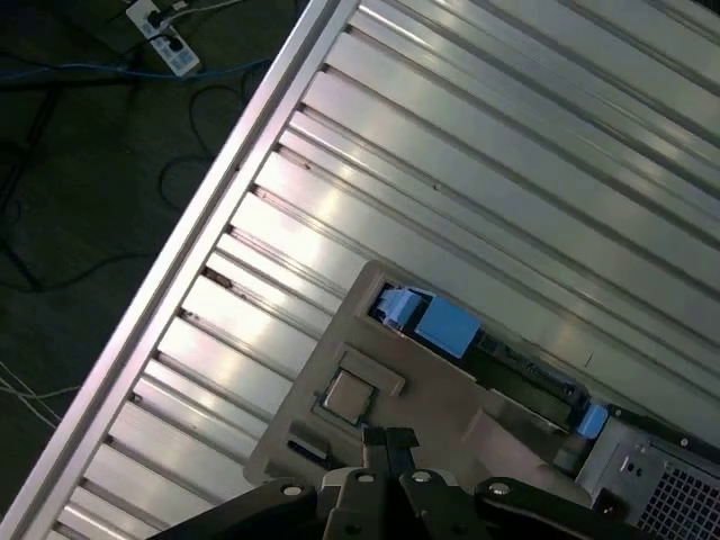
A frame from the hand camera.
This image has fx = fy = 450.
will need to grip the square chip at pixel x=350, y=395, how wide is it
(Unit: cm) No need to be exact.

My estimate is 3 centimetres.

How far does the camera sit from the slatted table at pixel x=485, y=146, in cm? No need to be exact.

Depth: 38 centimetres.

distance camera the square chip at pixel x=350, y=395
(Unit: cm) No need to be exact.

It's 35 centimetres away.

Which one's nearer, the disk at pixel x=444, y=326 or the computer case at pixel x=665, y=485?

I'd say the disk.

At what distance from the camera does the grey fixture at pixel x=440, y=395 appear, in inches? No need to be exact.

Approximately 14 inches.

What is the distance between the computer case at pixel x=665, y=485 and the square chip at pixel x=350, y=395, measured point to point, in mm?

It comes to 228 millimetres.

